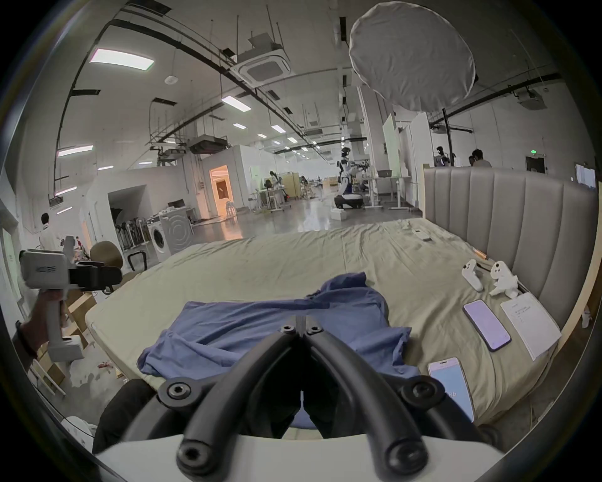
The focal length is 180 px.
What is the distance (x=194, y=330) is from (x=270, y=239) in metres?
0.832

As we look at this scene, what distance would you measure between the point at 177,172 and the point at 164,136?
2.300 m

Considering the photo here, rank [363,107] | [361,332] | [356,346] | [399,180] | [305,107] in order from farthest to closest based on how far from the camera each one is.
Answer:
[305,107] > [363,107] > [399,180] > [361,332] > [356,346]

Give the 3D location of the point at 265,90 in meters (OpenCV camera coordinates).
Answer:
(-1.448, -6.070, 5.395)

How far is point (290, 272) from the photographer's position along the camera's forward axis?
2.284ft

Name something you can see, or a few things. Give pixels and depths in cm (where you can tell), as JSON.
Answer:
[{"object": "shirt", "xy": [260, 326], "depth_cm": 43.0}, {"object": "paper sheet", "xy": [529, 328]}, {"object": "grey headboard", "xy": [508, 229]}]

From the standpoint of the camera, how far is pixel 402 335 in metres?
0.274

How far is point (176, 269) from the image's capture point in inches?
36.07

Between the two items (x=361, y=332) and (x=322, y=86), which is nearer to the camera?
(x=361, y=332)

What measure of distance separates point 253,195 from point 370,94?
19.532ft

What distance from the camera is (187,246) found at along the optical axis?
2.667 m

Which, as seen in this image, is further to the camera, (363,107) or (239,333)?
(363,107)

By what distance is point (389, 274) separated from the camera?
55.6 centimetres

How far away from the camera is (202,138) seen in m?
5.407

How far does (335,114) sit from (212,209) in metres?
7.057

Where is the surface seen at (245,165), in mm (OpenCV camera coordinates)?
(-2359, -3183, 6836)

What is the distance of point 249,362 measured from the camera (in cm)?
6.2

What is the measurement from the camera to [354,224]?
2975 mm
